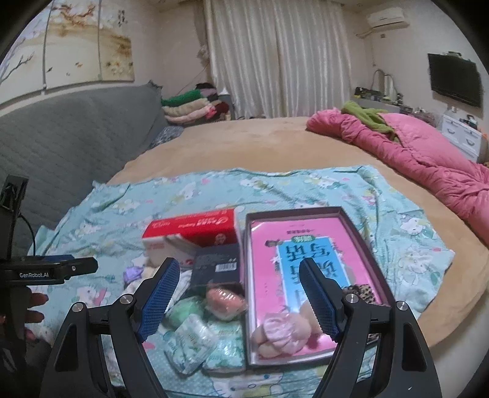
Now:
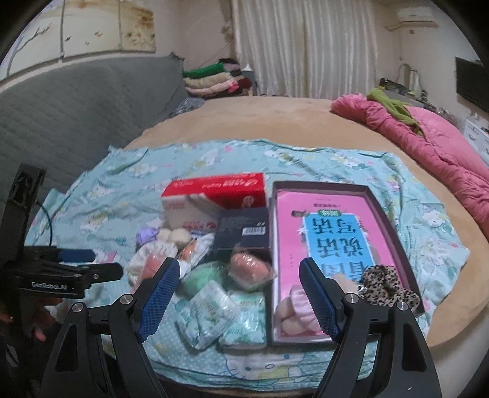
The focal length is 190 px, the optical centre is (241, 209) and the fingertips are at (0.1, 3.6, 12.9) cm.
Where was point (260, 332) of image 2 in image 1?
[238, 357]
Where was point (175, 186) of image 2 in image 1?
[154, 226]
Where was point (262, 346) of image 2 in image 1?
[241, 369]
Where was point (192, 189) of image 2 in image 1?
[169, 230]
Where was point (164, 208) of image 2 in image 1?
[146, 247]
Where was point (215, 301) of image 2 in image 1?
[195, 332]
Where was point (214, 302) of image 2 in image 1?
[194, 333]
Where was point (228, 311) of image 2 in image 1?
[207, 340]
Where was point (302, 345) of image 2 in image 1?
[280, 366]
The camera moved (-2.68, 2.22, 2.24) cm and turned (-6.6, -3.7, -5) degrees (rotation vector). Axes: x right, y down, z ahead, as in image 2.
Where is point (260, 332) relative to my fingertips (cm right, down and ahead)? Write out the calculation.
Match in image 1: (238, 357)
Lens distortion: too large to triangulate
Depth by eye ≈ 17.4 cm
Right of the camera ≈ 2.1 cm
Down from the camera ≈ 13.3 cm
From the fingertips = (right, down, depth) - fingertips = (2.1, 13.3, 17.4) - (0.1, 3.6, 12.9) = (2.0, 9.7, 4.5) cm
If I closed now, would that point be between the fingertips? no
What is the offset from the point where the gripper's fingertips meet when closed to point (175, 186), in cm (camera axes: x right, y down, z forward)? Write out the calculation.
Match in image 1: (154, 226)
Lens distortion: too large to triangulate
Depth by eye ≈ 32.1 cm
Right of the camera ≈ -11.6 cm
Down from the camera ≈ -4.1 cm
From the fingertips = (right, down, depth) - fingertips = (-11.6, -4.1, 32.1) - (0.1, 3.6, 12.9) = (-11.7, -7.7, 19.2) cm
If I closed now, would that point be between the fingertips? no
